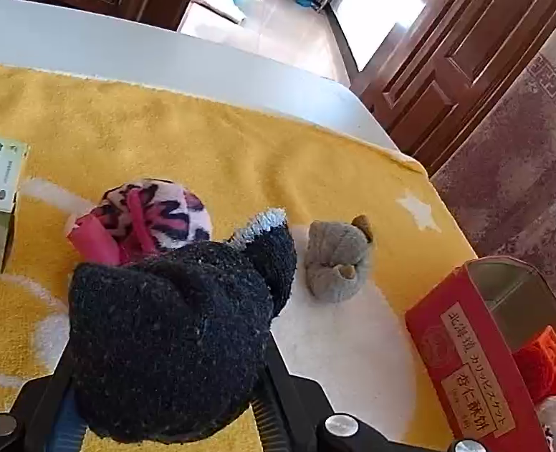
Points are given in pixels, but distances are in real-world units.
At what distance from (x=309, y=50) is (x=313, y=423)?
341.3 cm

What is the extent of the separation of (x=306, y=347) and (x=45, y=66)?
0.278m

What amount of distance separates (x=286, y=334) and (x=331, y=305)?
47 millimetres

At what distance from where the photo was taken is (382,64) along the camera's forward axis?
152.7 centimetres

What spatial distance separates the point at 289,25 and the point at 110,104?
350.0cm

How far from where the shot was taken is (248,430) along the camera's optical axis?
0.603 feet

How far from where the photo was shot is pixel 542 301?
371 millimetres

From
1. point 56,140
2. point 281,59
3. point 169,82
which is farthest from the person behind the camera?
point 281,59

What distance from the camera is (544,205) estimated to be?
0.778m

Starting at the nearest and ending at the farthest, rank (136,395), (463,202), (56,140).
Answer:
(136,395) → (56,140) → (463,202)

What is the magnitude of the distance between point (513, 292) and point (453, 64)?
0.967 meters

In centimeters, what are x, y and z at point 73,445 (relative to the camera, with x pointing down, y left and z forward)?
(4.6, 4.0, 7.5)

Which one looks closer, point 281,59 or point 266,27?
point 281,59

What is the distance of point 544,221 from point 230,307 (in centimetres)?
74.2

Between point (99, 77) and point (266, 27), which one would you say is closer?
point (99, 77)

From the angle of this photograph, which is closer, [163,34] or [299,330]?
[299,330]

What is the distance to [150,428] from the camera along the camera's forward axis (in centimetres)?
8.3

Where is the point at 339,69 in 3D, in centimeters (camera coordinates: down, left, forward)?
(-119.6, -52.3, 327.3)

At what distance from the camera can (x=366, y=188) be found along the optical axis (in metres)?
0.412

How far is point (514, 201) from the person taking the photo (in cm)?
82.2

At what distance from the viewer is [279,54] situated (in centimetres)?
278.7

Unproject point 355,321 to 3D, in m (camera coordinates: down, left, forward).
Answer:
(0.060, -0.051, 0.276)

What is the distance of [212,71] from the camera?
0.427 metres
